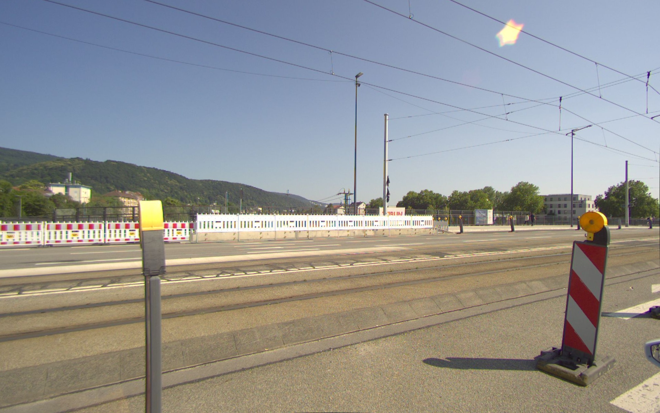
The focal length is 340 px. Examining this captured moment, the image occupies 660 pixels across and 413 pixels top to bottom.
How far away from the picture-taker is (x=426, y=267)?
25.2ft

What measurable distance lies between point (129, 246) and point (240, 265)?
8.74 m

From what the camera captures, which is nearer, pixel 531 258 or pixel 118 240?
pixel 531 258

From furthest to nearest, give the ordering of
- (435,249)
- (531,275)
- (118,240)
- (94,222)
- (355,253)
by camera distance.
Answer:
(118,240) > (94,222) > (435,249) > (355,253) > (531,275)

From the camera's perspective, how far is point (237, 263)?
26.8 feet

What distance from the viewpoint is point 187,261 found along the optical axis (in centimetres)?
832

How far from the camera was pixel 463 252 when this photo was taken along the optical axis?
34.7ft

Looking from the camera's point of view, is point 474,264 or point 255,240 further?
point 255,240

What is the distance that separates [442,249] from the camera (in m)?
11.5

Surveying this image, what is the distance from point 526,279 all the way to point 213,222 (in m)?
15.5

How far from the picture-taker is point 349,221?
22.9 m

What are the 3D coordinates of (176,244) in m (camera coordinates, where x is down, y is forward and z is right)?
(1.52, 15.02, -6.95)

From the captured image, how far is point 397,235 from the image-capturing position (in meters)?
22.0

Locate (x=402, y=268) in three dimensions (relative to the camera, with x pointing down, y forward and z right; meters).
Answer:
(1.27, 7.52, 1.55)

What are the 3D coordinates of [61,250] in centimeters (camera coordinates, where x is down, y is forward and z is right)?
(148, 1268, -1018)

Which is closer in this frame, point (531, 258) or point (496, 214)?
point (531, 258)

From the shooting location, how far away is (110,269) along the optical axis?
7339 millimetres

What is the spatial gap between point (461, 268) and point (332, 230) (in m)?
14.6

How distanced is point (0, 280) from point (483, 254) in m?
11.2

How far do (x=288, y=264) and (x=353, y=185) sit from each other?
19943 mm

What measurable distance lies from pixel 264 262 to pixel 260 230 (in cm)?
1123

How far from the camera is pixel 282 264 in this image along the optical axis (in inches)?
313

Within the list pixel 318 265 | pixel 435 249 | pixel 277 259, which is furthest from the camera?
pixel 435 249
